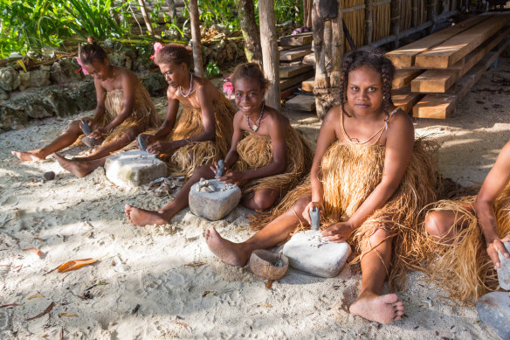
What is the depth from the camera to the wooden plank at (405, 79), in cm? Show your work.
Edges: (395, 72), (422, 72)
Actual size parallel to the image plane: about 26.6 cm
Size in the image = 422 - 395 = 27 px
Focal length: about 400 px
Depth = focal length * actual size / size in the image = 400 * 26.6 / 27 = 394.1 cm
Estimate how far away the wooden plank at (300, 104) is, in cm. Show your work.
Edges: (285, 102), (315, 104)
Actual size parallel to the image plane: about 34.3 cm
Size in the image = sqrt((315 - 285)^2 + (104 - 102)^2) = 30 px
Depth = focal length * actual size / size in the image = 400 * 34.3 / 30 = 457.3 cm
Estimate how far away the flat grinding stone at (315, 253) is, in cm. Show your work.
Edges: (286, 242), (343, 266)
Actual size parallel to the image plane: about 31.0 cm
Size in the image = sqrt((343 - 286)^2 + (266 - 242)^2) = 62 px
Depth = focal length * actual size / size in the image = 400 * 31.0 / 62 = 200.0 cm
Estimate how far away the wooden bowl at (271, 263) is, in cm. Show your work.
Edges: (248, 265), (288, 265)
Actual size parallel to the image plane: about 19.6 cm
Size in the image = 288 - 248 = 40 px
Depth = focal length * actual size / size in the image = 400 * 19.6 / 40 = 196.0 cm
